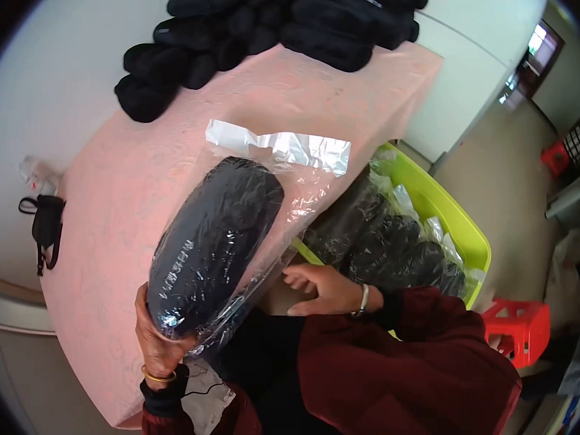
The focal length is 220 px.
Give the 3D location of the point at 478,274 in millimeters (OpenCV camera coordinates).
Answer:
(703, 205, 586)

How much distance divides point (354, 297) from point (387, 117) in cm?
45.1

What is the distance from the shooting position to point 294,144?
33.3cm

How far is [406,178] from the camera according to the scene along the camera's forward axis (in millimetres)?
782

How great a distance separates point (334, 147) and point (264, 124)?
0.223 m

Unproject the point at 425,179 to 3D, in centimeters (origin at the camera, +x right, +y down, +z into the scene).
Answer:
(53.8, -15.7, 75.8)

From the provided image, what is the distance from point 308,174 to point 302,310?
0.208 meters

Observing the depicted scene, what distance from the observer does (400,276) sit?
2.080ft

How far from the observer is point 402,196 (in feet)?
2.419

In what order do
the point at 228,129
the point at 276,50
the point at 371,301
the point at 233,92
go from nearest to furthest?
1. the point at 371,301
2. the point at 228,129
3. the point at 233,92
4. the point at 276,50

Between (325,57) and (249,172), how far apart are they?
506 millimetres

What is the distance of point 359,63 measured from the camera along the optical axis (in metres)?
0.514

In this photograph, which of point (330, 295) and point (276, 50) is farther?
point (276, 50)

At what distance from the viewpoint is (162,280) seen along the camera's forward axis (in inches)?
9.72

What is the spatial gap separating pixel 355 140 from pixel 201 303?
0.450 meters

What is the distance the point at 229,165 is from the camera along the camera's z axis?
303mm

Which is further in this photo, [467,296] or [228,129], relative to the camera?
[467,296]

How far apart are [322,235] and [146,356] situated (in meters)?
0.558

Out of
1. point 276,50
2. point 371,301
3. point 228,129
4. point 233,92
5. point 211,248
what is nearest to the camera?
point 211,248

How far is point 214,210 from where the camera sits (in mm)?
274

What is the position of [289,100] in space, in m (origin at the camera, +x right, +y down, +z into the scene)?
(-0.003, -0.292, 0.499)

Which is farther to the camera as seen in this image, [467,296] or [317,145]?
[467,296]

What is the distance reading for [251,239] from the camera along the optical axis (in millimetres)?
291
